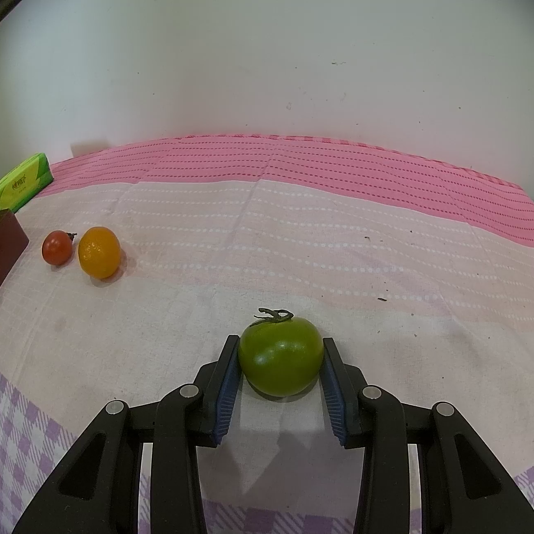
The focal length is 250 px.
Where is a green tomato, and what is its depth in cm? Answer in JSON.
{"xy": [281, 355], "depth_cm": 9.7}
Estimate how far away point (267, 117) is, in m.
0.32
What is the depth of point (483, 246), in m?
0.19
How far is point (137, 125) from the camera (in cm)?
32.7
